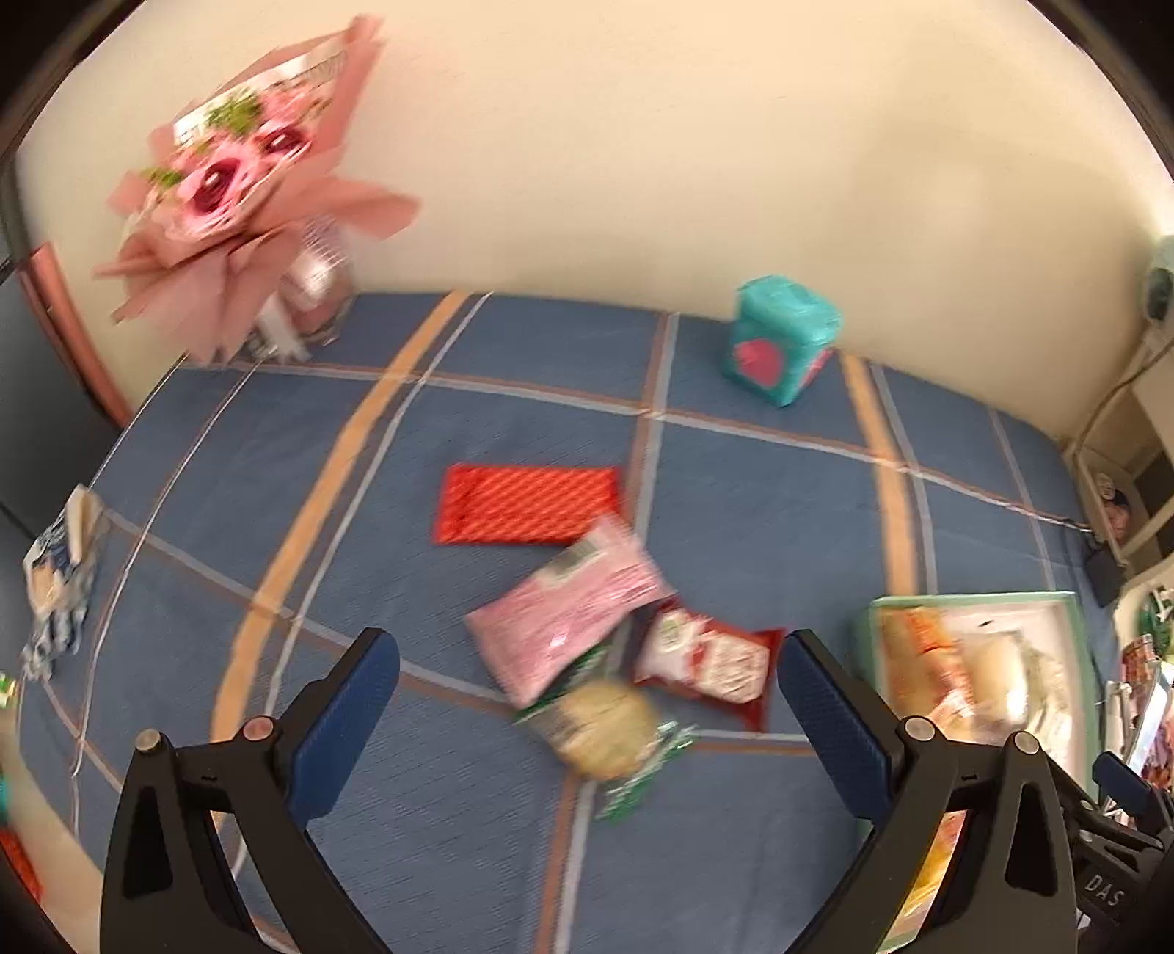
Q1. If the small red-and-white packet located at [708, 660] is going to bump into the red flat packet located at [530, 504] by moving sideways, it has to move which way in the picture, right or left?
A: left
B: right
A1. A

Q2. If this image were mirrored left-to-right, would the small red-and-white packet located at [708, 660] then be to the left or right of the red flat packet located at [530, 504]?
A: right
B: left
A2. B

